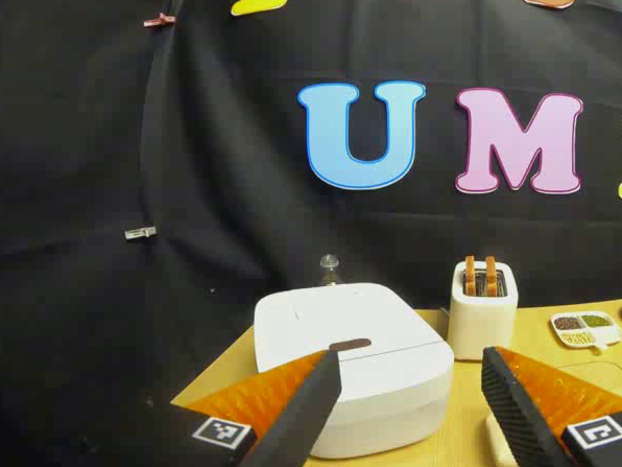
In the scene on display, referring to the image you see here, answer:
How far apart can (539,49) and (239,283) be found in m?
1.14

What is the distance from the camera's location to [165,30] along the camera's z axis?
857 mm

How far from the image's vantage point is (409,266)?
2.759ft

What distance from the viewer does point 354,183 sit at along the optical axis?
83.7cm

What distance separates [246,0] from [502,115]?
882 mm

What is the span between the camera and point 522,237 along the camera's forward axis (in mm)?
736

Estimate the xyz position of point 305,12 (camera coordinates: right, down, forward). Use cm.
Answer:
(-6.8, -71.3, 77.6)

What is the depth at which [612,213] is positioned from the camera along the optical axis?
630mm

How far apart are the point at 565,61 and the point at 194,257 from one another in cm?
124.2

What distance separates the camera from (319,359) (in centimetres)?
14.9

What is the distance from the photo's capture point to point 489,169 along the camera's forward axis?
2.416 feet

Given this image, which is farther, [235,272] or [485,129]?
[235,272]

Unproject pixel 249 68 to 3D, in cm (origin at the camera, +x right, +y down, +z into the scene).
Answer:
(-21.0, -52.9, 86.4)

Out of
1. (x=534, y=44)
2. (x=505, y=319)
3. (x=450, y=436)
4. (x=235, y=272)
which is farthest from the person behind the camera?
(x=235, y=272)

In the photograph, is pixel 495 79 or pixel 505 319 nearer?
pixel 505 319

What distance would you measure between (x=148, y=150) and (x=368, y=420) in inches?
38.09

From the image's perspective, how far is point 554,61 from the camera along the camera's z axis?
590 mm

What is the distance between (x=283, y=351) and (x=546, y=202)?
74.9 centimetres

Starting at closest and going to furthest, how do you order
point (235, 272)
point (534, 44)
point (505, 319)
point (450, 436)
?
point (450, 436), point (505, 319), point (534, 44), point (235, 272)

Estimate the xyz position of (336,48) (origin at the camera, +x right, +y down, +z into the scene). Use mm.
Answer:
(38, -563, 780)

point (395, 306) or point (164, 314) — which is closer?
point (395, 306)

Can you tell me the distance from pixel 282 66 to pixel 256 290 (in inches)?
28.68

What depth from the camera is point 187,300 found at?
3.310ft
